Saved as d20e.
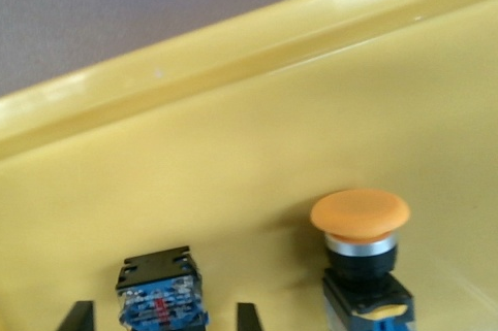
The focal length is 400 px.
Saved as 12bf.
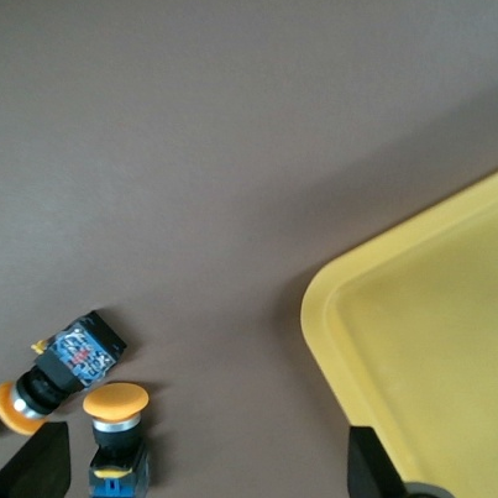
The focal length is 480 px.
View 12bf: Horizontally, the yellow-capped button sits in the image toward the left.
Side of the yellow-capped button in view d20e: right.
